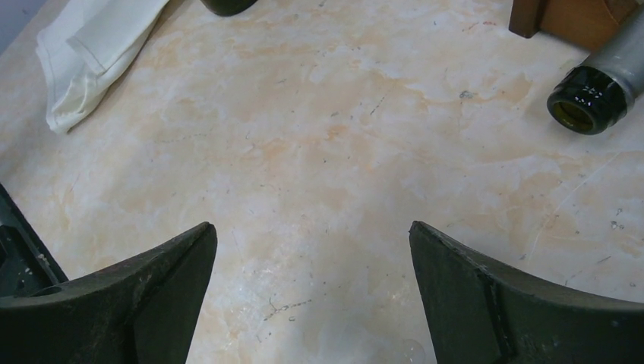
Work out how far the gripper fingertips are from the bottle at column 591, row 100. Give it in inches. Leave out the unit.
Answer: 5.2
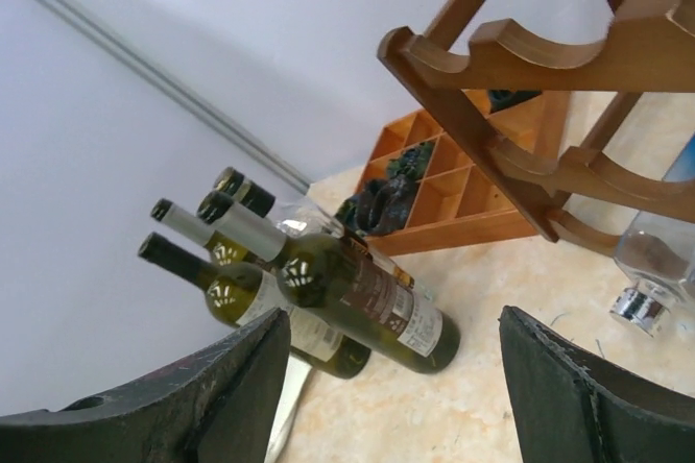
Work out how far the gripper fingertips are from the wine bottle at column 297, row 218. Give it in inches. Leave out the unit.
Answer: 12.9
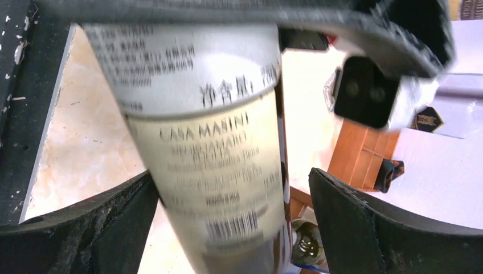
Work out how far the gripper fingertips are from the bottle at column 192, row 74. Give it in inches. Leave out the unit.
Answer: 3.3
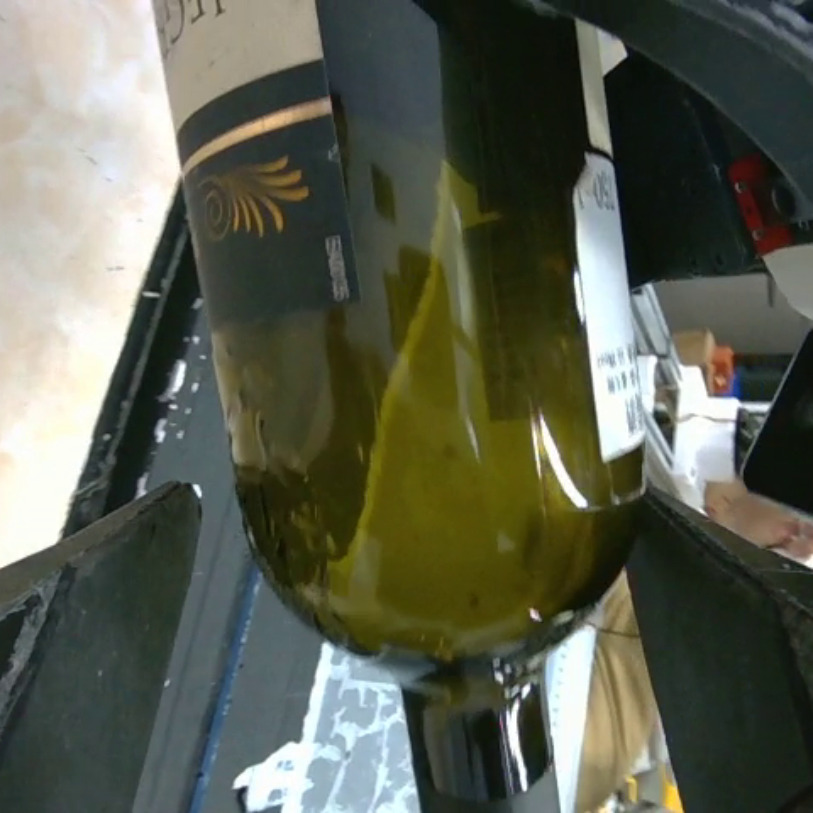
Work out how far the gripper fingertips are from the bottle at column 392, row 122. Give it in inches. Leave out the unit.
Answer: 3.0
